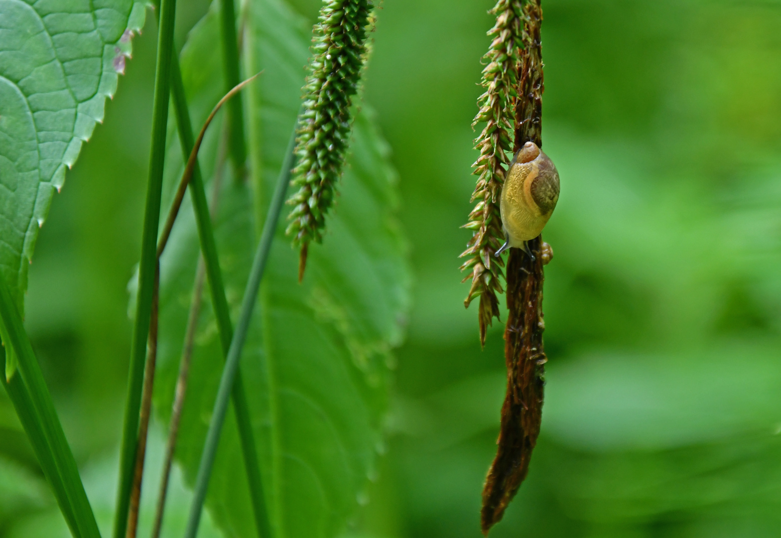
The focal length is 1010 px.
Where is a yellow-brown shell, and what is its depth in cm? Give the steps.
Location: (528, 195)
Edge pixels: (518, 246), (537, 145)
Apparent span = √((537 − 518)² + (246 − 145)²) = 103 px
True span ≈ 1.2 cm
Distance from the camera = focal length × true span ÷ apparent span = 1010 × 1.2 ÷ 103 = 11.8 cm
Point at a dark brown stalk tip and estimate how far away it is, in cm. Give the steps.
Location: (518, 384)
Edge pixels: (487, 532), (534, 239)
Apparent span = √((534 − 487)² + (532 − 239)²) = 297 px
True span ≈ 3.4 cm
Distance from the camera = focal length × true span ÷ apparent span = 1010 × 3.4 ÷ 297 = 11.6 cm
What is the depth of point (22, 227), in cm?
11.6
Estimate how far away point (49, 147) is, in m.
0.12
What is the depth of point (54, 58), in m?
0.12
